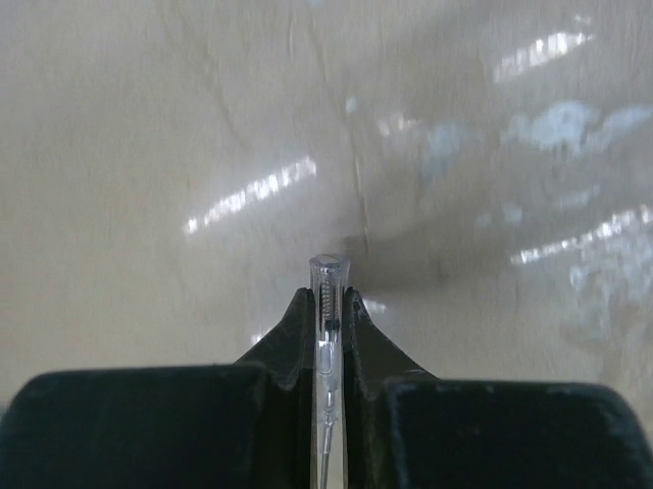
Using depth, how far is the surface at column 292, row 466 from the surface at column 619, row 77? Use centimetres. 13.5
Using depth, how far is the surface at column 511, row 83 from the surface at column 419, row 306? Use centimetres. 8.3
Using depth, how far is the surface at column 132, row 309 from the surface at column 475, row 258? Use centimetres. 15.6
